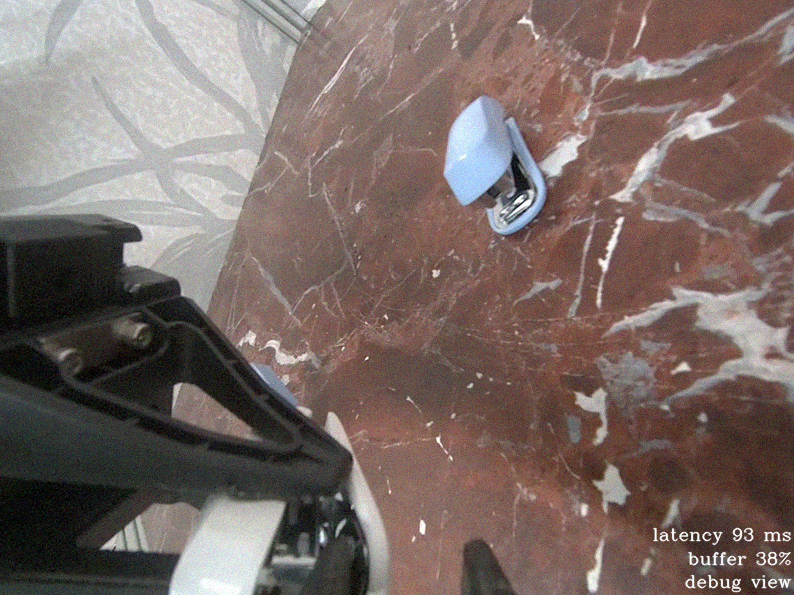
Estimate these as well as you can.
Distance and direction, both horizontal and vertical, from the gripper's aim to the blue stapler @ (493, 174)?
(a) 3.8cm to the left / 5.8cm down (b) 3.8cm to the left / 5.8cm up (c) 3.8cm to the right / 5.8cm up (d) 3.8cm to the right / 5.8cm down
c
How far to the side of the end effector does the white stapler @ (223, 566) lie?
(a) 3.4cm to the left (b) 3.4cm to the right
a
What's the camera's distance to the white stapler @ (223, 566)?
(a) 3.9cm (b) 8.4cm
b
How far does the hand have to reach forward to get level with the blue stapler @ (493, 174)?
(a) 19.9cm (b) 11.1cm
b
